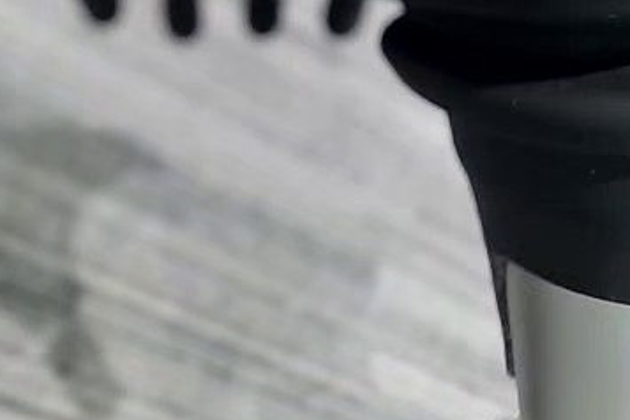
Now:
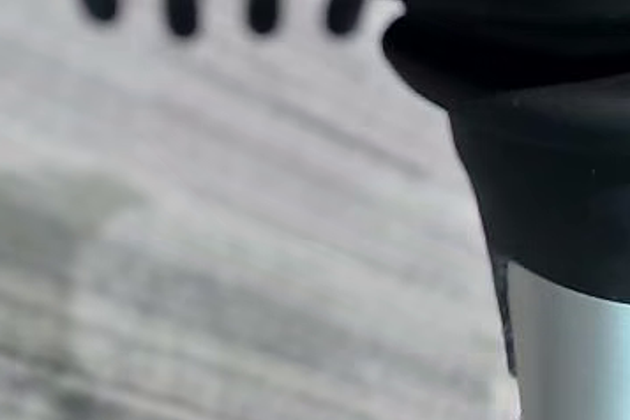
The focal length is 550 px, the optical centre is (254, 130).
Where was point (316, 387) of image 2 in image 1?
[176, 241]
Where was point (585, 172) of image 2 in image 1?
on the gripper
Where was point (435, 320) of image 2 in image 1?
[324, 199]
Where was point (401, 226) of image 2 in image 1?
[303, 104]
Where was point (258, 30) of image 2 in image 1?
on the gripper
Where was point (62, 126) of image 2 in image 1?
out of view
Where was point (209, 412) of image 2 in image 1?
[43, 244]
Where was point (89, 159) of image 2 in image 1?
out of view
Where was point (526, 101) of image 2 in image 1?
on the gripper
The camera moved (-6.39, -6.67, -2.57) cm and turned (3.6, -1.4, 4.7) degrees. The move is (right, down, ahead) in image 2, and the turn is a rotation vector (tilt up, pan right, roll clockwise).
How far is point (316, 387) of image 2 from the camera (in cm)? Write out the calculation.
In image 1: (176, 241)
Lens distortion: small
Without the rotation = (176, 241) rotated by (-3.6, 1.4, -4.7) degrees = (199, 283)
Disparity in x = 199 − 316 = -117 px
Pixels from centre = 199 − 254 = -55 px
Depth = (focal length × move right − pixels from centre × move ahead) ÷ disparity = (550 × (-6.39) − (-55) × (-2.57)) ÷ (-117) = (-3514.5 − 141.35) ÷ (-117) = -3655.85 ÷ (-117) = 31.2 cm
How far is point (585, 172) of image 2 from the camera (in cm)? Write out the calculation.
In image 1: it moves with the camera, so can't triangulate
Depth ≈ 7.4 cm
